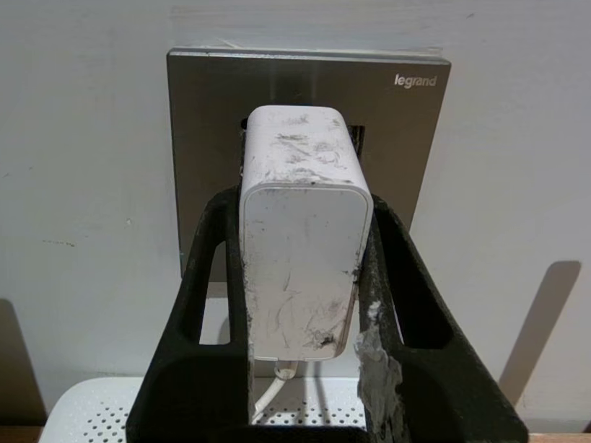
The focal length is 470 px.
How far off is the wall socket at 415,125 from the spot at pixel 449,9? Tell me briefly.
Estimated: 3.9 cm.

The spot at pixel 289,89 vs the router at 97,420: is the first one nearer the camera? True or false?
True

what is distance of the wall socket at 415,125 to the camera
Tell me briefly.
It's roughly 16.6 cm from the lens.

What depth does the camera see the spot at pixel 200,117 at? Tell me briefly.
The depth is 15.7 cm.

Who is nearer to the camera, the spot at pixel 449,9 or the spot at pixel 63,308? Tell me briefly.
The nearer one is the spot at pixel 449,9.

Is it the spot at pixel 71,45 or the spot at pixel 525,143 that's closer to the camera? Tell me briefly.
The spot at pixel 71,45, it seems.

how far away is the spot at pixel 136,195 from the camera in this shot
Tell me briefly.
17.9 cm from the camera.

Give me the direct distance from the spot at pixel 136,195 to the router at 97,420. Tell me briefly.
Looks like 10.6 cm.

